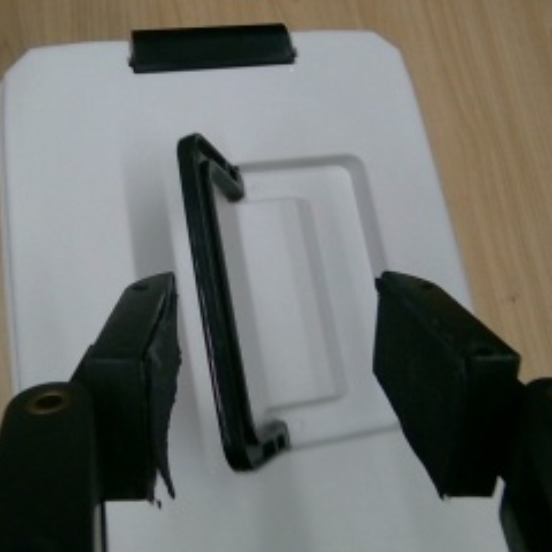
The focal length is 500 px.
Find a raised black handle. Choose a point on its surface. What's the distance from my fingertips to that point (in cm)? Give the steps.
Where the fingertips would meet: at (275, 304), depth ≈ 11.2 cm
Raised black handle: at (215, 300), depth ≈ 15.6 cm
Ahead = object depth - fingertip depth = 15.6 - 11.2 = 4.4 cm
Right of the fingertips ≈ -1.5 cm
Down from the fingertips ≈ 0.1 cm
Total distance = sqrt(ahead^2 + right^2 + down^2) = sqrt(4.4^2 + (-1.5)^2 + 0.1^2) = 4.6 cm
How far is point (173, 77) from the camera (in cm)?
20.5
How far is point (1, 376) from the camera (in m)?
0.305
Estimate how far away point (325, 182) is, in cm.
20.8
